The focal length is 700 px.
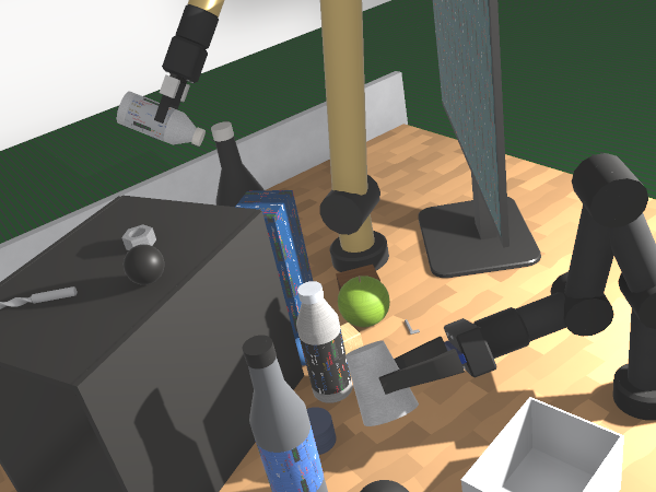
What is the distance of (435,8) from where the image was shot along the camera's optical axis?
1.21m

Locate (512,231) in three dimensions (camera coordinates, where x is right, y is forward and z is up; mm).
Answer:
(302, 1168, 24)

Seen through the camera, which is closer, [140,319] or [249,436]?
[140,319]

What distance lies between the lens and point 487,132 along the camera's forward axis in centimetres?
88.1

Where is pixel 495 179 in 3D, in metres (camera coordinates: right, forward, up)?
(0.205, 0.871, 0.081)

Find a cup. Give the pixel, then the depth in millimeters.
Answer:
(371, 387), 784 millimeters

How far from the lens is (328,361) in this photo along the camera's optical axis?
878mm

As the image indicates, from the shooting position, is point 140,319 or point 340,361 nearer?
point 140,319

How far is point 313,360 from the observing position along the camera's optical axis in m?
0.88

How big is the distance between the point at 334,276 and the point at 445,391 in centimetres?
33.1

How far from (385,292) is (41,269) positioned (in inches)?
18.50

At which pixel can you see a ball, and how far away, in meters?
[143, 264], 0.709 meters

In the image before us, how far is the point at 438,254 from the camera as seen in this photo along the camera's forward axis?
114.8cm

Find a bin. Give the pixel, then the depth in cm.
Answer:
(543, 487), 75.2 cm

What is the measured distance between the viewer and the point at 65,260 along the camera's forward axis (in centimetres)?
81.5

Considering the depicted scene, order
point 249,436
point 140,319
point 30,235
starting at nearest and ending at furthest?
point 140,319
point 249,436
point 30,235

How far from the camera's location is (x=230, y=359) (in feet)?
2.65

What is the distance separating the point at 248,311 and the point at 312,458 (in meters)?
0.19

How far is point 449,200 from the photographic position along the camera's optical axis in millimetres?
1311

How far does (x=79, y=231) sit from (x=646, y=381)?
2.277 ft
